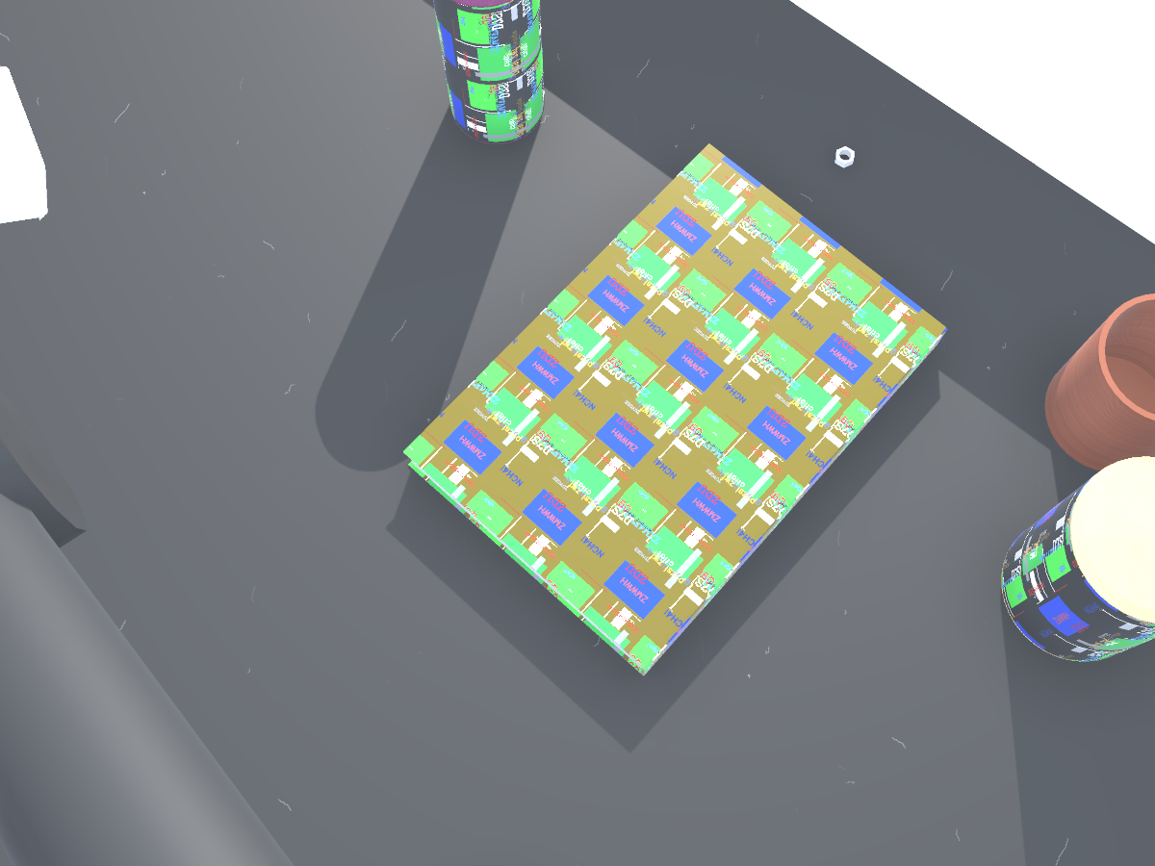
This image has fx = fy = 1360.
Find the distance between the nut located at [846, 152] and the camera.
I'd say 0.759 metres.
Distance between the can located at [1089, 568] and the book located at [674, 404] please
Just about 0.216 metres.
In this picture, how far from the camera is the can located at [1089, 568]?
Somewhere near 0.576 metres.
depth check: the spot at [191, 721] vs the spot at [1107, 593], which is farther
That would be the spot at [191, 721].
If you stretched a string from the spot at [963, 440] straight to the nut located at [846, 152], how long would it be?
Estimated: 0.177 metres.
